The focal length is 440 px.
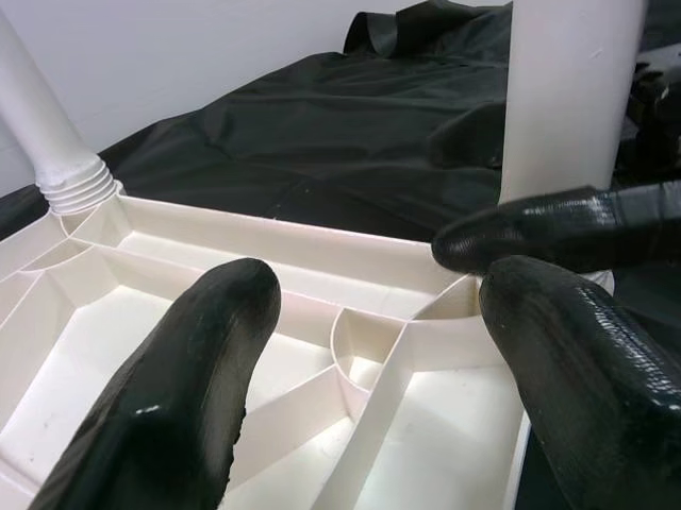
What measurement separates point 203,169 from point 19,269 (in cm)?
18.9

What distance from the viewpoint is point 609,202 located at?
0.415ft

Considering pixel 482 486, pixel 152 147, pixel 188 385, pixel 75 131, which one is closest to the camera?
pixel 188 385

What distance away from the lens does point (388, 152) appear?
404mm

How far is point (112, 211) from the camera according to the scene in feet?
1.037

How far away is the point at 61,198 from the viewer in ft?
1.003

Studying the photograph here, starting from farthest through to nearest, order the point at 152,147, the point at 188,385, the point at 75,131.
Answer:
1. the point at 152,147
2. the point at 75,131
3. the point at 188,385

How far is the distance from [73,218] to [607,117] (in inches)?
12.88

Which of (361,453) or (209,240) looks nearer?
(361,453)

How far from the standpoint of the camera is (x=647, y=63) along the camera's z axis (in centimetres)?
15.4

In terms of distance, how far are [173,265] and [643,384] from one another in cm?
24.9

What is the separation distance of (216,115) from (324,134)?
6.60 inches

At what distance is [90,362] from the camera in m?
0.246

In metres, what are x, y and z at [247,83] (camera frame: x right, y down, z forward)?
(-0.152, -0.258, 0.667)

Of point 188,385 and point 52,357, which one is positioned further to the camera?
point 52,357

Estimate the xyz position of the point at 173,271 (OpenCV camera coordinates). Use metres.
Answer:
(-0.104, 0.011, 0.263)

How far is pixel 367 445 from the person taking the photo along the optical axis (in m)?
0.162

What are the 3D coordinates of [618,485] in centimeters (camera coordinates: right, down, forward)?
(3.7, 3.2, 6.0)

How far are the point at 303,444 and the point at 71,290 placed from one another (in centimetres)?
20.0

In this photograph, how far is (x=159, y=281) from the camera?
273 mm

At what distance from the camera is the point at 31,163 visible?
0.967ft

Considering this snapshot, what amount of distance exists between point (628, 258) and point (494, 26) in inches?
25.28

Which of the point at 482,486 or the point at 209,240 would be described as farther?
the point at 209,240
